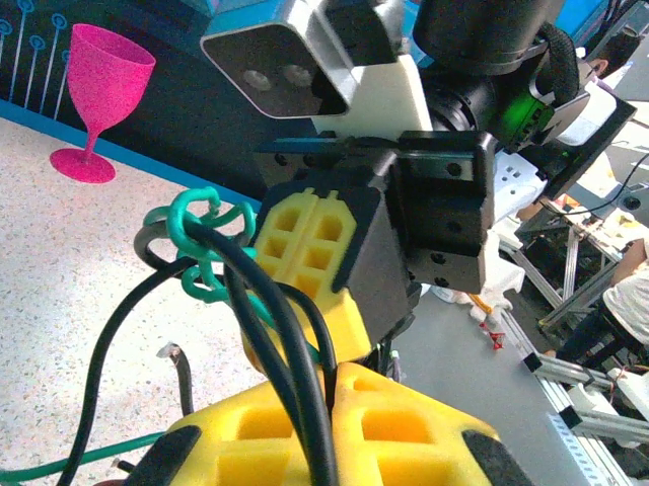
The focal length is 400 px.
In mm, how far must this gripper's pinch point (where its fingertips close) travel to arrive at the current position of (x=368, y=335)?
47

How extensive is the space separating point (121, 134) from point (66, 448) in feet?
1.543

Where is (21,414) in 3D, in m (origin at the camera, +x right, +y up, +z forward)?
(-0.213, -0.122, 0.275)

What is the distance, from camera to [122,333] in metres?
0.363

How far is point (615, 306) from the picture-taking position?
2362 millimetres

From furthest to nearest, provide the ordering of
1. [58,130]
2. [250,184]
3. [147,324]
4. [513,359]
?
[513,359] → [250,184] → [58,130] → [147,324]

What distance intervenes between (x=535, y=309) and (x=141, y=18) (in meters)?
3.807

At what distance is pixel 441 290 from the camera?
759mm

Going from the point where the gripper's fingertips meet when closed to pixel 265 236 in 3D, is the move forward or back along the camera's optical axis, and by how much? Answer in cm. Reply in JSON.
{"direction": "forward", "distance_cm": 5.4}

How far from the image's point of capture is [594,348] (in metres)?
2.538

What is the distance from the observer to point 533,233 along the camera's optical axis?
369.8 centimetres

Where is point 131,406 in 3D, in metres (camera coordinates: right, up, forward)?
(-0.157, -0.134, 0.318)

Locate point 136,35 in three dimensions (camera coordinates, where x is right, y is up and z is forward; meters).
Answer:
(-0.253, 0.279, 0.526)

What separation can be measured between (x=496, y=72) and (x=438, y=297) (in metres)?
0.636

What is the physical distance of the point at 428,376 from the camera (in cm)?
56.2

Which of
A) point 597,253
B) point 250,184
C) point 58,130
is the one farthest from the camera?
point 597,253

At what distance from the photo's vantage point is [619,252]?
3198 mm

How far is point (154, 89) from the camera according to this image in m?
0.571

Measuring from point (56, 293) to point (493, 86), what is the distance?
392mm

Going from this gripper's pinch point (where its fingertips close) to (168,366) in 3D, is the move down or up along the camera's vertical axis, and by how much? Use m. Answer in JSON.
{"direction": "down", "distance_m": 0.080}

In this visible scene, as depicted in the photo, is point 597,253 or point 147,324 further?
point 597,253

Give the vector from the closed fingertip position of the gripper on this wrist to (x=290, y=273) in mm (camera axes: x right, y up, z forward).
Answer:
(-13, 24, 40)

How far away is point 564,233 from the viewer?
353.3 centimetres

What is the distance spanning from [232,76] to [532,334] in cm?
356.9

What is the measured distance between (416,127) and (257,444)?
12.9 centimetres

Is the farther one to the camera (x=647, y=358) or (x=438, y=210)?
(x=647, y=358)

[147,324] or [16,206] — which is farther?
[16,206]
